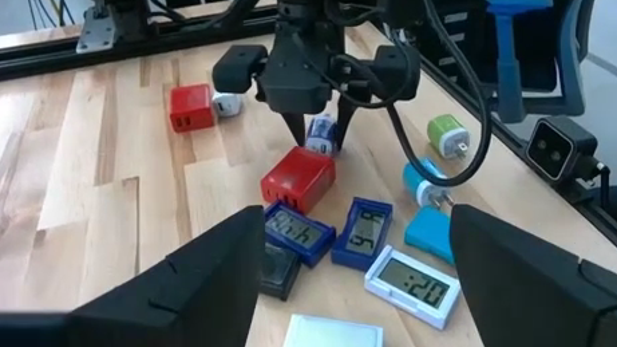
Which direction, left or right, in the image should the green plug be carried to place it onto the red charger at column 297, row 178?
left
If the camera focused exactly on the green plug, would the white block at column 329, row 346 be blurred because it lies in front of the focus or behind the focus?
in front of the focus
Cropping in from just one edge, from which edge, top or bottom, would the white clock survive longer than the green plug?
top
Which statement about distance from the camera is false: the white block at column 329, row 346 is nearer or the green plug is nearer?
the green plug is nearer
In a swap of the green plug and the blue charger at column 319, row 134, is the blue charger at column 319, row 134's trip across the image toward the left or right?
right
Is a left pan the correct fix for the white clock being off-centre?
no
